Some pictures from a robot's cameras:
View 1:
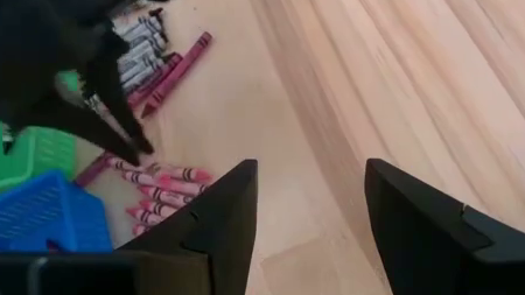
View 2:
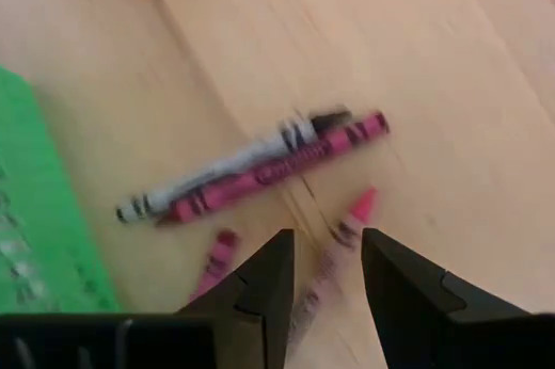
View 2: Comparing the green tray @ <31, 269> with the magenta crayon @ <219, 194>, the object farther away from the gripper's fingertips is the green tray.
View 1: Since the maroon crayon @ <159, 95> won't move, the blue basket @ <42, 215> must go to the right in the image to meet it.
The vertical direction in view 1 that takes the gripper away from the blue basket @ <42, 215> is up.
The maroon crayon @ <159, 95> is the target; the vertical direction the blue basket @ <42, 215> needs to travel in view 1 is up.
